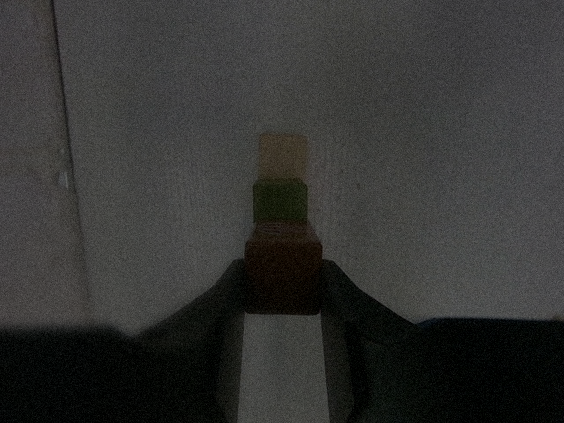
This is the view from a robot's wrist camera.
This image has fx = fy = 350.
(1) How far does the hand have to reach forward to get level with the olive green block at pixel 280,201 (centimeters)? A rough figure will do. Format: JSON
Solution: {"result_cm": 5}
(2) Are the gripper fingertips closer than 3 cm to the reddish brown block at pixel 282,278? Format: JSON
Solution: {"result": true}
